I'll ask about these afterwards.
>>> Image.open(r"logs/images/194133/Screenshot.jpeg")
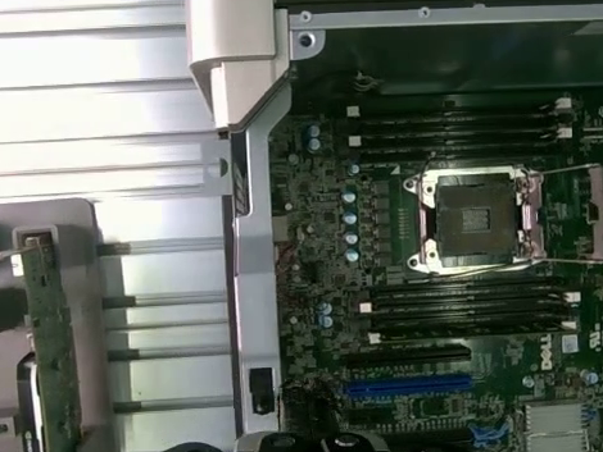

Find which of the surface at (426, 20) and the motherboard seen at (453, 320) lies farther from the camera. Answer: the motherboard seen at (453, 320)
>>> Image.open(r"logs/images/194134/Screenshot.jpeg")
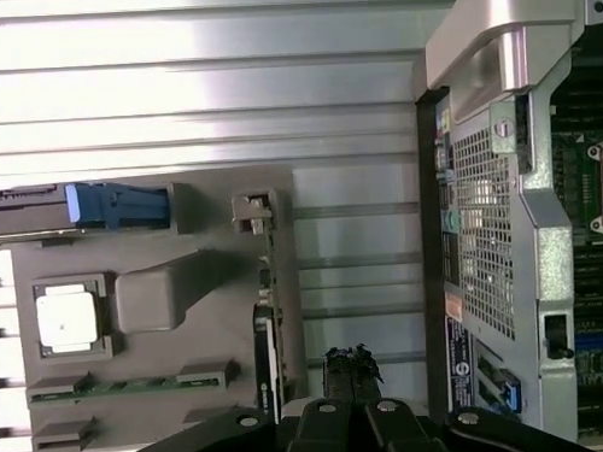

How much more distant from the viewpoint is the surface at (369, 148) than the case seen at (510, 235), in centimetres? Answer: 14.1 cm
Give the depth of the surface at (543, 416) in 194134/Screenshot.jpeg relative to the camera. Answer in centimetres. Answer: 20.4 cm
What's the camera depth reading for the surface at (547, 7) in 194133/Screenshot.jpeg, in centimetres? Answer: 21.8 cm
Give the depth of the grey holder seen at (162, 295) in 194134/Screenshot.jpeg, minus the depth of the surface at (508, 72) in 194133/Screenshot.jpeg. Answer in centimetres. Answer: -8.9 cm
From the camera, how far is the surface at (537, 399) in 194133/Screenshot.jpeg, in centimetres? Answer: 36.8 cm
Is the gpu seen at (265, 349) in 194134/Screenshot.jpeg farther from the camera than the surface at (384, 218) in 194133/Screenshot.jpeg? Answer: no
